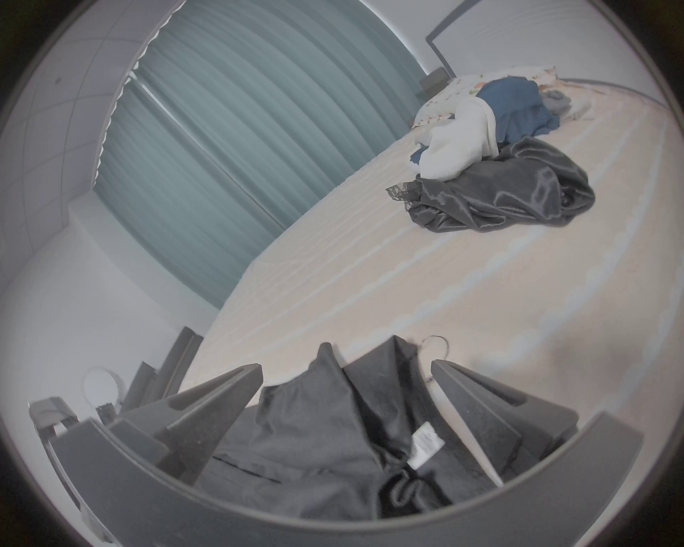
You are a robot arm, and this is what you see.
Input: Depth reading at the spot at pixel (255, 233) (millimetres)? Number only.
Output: 1667
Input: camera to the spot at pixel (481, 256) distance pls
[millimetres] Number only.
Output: 165
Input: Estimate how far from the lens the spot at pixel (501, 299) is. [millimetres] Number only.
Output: 126
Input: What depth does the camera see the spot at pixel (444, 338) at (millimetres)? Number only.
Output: 143
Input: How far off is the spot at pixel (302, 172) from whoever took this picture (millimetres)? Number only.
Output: 1359
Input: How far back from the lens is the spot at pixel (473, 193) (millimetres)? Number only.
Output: 182
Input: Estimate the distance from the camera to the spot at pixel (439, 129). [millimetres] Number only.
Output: 213
